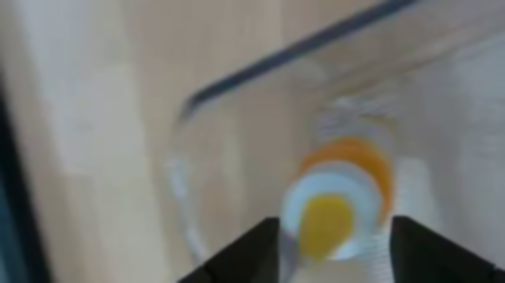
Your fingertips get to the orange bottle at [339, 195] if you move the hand 0.000 m left, 0.010 m up and 0.004 m forward.
